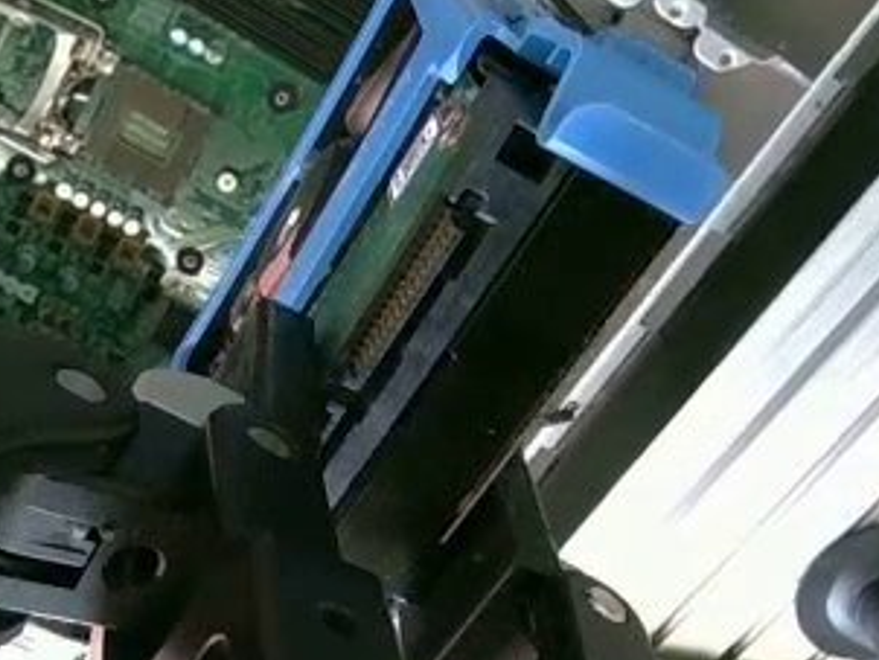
Q1. Give me the width of the processor chip at x=146, y=141, please. Answer in mm. Use a full sentence.
A1. The width of the processor chip at x=146, y=141 is 41 mm.

Q2. Looking at this photo, what's the depth of the processor chip at x=146, y=141? Answer in mm. Use a full sentence.
A2. In this image, the depth of the processor chip at x=146, y=141 is roughly 442 mm.

